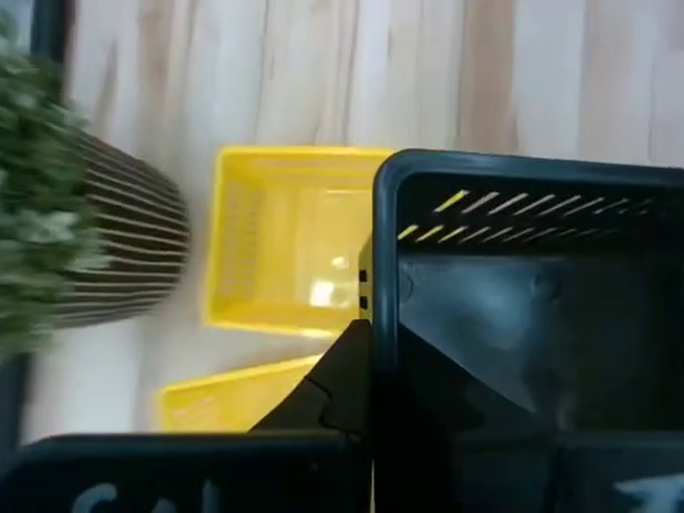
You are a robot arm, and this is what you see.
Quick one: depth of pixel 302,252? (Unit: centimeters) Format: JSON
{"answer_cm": 33.4}
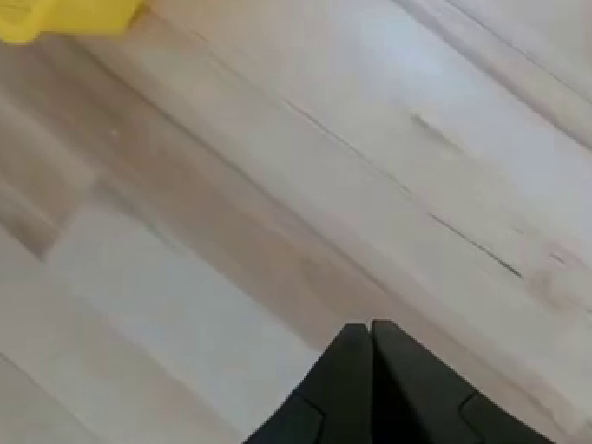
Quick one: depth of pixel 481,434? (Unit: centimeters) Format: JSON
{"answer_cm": 6.2}
